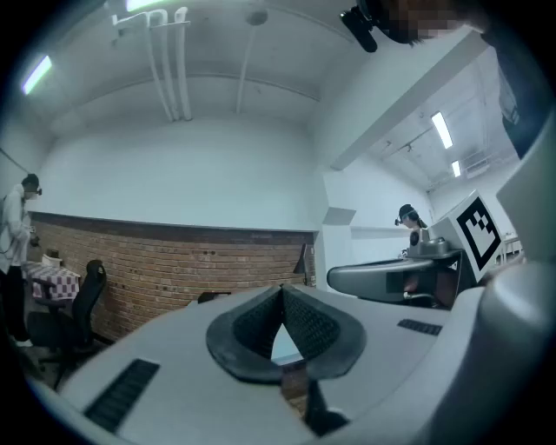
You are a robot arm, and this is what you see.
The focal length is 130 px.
**Question:** closer to camera: the surface at (343, 221) or the surface at (381, 193)?
A: the surface at (381, 193)
B: the surface at (343, 221)
**Answer:** B

**Question:** Based on this photo, what's the distance between the surface at (169, 164) and the surface at (253, 201)?
A: 1.0 m
B: 2.1 m
C: 0.2 m
D: 0.5 m
**Answer:** A

**Question:** What distance separates the surface at (381, 193) from the surface at (335, 202)?
A: 1.0 m
B: 2.1 m
C: 1.4 m
**Answer:** C

